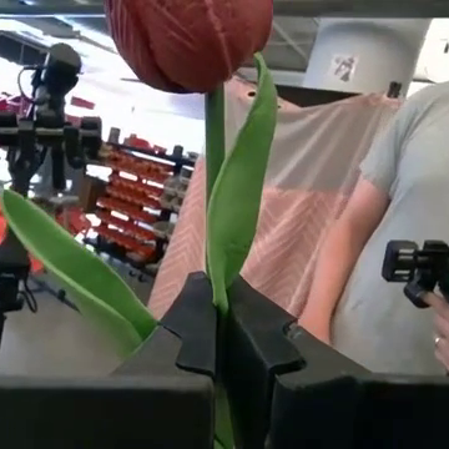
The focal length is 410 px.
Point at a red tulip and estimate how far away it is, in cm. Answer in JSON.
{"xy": [186, 39], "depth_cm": 9.2}
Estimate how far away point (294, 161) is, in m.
1.883
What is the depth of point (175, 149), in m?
3.957
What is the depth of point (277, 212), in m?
1.951
